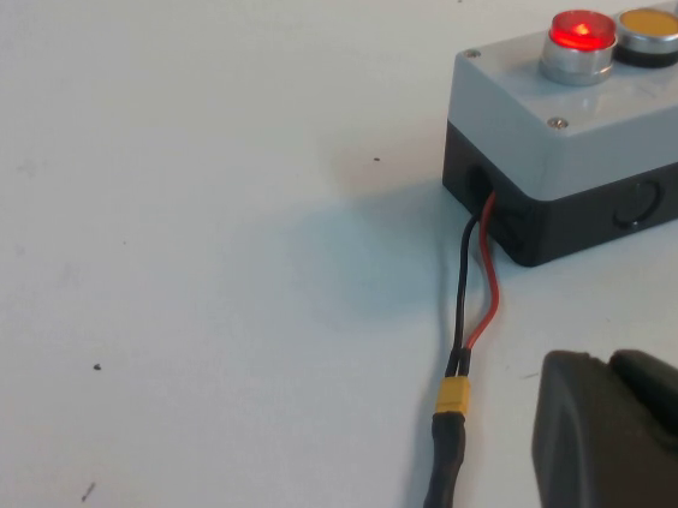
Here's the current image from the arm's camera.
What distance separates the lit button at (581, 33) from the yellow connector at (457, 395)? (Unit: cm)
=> About 14.2 cm.
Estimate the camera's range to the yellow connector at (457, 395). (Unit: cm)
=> About 24.6 cm.
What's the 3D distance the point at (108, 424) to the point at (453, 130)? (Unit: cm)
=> About 18.6 cm.
